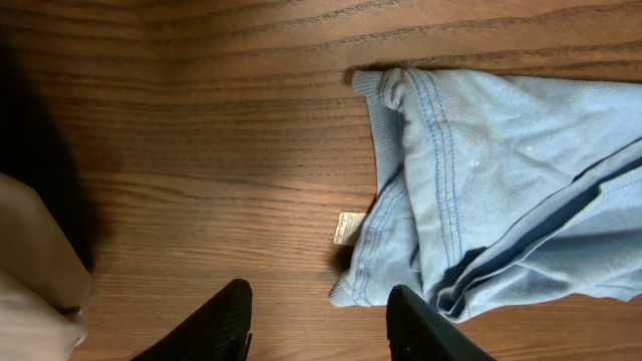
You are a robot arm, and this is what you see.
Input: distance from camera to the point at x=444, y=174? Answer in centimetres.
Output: Close to 19.0 cm.
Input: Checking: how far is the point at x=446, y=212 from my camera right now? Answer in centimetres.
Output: The depth is 20.4 cm.
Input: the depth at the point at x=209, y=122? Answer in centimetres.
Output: Close to 16.6 cm.
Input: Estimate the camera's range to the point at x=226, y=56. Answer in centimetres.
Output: 15.1 cm.
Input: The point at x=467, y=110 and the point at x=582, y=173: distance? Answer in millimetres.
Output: Close to 98 mm.
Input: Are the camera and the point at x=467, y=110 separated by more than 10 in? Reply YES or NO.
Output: NO
